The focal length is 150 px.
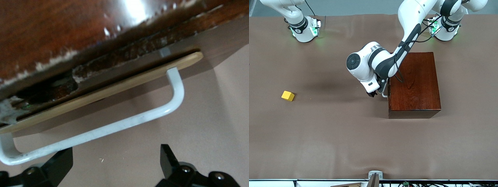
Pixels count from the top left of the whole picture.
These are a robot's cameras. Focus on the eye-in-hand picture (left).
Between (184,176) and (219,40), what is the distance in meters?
0.090

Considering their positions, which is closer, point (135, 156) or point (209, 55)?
point (209, 55)

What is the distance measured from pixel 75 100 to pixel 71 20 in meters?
0.059

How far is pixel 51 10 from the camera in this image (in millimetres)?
66

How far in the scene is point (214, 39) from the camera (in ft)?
0.286

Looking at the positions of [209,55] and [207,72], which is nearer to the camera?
[209,55]

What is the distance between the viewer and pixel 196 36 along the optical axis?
7.2 cm

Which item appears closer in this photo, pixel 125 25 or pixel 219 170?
pixel 125 25

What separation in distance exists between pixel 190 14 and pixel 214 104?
0.222 m

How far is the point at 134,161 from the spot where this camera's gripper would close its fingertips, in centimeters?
10.9

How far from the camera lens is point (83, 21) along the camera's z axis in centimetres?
6.3

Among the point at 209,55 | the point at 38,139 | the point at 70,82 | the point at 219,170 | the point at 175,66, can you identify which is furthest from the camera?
the point at 38,139

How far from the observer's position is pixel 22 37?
2.65 inches

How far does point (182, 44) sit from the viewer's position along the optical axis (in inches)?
3.01

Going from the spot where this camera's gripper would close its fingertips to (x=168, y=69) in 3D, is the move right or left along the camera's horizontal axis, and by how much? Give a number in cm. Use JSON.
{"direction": "right", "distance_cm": 4.1}

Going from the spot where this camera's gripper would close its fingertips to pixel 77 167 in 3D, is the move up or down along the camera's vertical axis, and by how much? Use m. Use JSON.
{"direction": "down", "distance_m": 0.070}

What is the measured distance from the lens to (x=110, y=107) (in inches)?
10.79

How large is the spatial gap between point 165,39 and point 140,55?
0.044ft

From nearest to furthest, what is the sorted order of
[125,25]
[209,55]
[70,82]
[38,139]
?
[125,25] → [70,82] → [209,55] → [38,139]

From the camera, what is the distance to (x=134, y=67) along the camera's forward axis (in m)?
0.088

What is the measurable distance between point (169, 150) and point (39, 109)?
0.111 meters

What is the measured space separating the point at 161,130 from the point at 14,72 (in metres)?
0.229

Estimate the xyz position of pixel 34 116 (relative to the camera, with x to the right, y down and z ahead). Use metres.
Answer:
(-0.068, 0.016, 0.111)

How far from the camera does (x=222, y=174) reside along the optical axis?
0.313ft

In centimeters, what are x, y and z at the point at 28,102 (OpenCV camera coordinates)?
(-5.5, 0.4, 8.5)

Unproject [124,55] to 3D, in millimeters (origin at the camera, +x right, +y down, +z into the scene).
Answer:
(0, -19, 71)

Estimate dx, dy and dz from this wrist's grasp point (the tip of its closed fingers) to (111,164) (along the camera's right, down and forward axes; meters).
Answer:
(-0.015, 0.060, 0.100)
